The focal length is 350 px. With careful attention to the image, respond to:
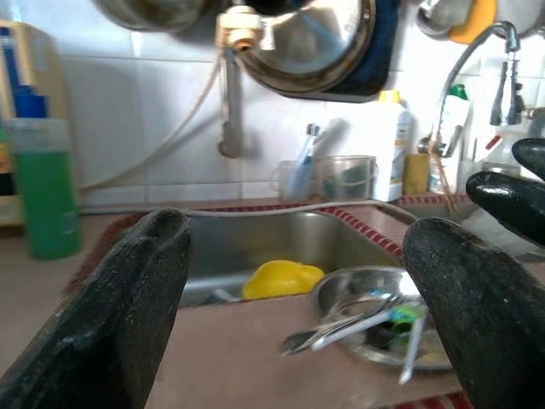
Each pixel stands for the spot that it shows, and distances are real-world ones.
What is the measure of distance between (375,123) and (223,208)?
358 millimetres

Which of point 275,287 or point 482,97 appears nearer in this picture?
point 275,287

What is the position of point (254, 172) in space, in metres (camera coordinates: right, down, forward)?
(-0.042, -0.064, 0.739)

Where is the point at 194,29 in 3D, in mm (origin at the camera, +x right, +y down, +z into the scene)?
(-148, -324, 641)

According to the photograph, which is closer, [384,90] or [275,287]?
[275,287]

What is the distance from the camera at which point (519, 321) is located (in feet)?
0.198

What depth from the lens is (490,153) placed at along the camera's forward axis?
83.0 cm

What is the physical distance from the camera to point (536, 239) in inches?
7.11

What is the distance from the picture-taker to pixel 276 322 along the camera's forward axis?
313mm

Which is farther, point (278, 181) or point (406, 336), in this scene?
point (278, 181)

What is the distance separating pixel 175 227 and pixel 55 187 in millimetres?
404

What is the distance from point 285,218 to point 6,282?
1.449 feet

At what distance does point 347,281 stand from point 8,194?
46.8 cm

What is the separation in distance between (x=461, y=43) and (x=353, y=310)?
745mm

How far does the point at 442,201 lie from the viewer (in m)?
0.780

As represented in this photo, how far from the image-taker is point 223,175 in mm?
724

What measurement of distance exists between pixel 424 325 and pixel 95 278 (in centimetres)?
27.6

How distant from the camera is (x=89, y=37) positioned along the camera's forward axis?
60.5 cm

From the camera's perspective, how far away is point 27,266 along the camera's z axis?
41.1 cm

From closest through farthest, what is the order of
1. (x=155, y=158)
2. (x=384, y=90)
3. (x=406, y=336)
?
1. (x=406, y=336)
2. (x=155, y=158)
3. (x=384, y=90)

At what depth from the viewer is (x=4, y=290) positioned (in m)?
0.356

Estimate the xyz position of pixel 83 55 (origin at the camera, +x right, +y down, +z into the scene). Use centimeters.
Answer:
(-33.8, -26.1, 60.8)

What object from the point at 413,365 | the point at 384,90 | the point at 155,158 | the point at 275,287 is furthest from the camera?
the point at 384,90
